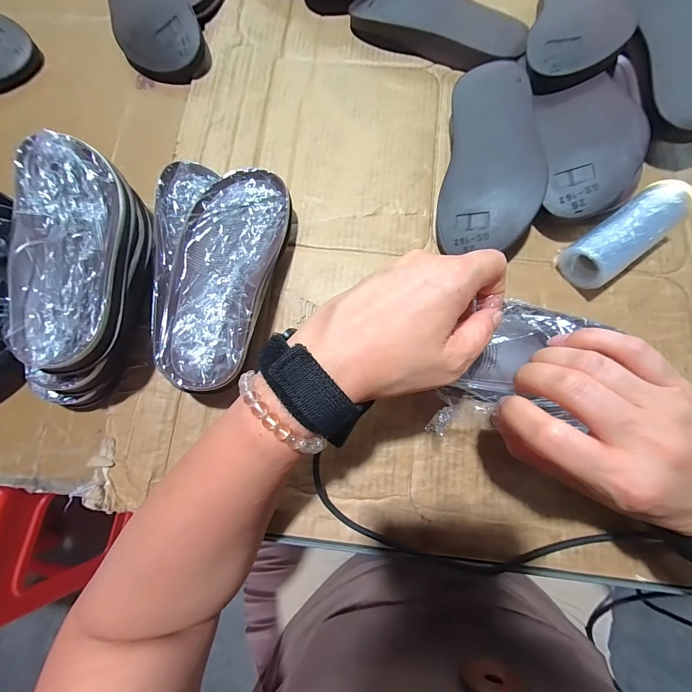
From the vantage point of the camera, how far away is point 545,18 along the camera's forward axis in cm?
30.4

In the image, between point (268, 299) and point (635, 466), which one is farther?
point (268, 299)

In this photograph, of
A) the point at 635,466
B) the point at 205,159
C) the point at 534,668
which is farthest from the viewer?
the point at 205,159

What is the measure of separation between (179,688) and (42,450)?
0.697ft

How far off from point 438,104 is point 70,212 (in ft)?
1.208

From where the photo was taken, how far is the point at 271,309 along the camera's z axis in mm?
286

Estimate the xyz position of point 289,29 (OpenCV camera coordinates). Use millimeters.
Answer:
(-65, -369, 355)

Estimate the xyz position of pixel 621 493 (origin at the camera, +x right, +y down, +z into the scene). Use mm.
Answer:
(126, 68, 140)

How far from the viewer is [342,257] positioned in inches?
11.48

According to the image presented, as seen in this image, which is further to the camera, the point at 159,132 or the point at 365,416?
the point at 159,132

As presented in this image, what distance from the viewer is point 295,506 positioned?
0.251 meters

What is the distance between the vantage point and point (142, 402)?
260 millimetres

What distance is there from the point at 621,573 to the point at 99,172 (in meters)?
0.509

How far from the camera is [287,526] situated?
0.247m

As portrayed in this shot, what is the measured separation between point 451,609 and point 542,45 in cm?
51.1

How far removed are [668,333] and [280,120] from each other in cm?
43.1

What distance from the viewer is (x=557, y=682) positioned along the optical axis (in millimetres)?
184

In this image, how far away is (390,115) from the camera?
1.078ft

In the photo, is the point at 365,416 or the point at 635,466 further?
the point at 365,416

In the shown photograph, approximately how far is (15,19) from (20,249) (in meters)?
0.340

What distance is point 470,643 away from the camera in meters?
0.213

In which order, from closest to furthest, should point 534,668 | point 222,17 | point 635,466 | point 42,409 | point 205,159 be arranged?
1. point 635,466
2. point 534,668
3. point 42,409
4. point 205,159
5. point 222,17

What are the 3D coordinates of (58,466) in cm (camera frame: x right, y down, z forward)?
(-24.3, 10.2, 25.7)
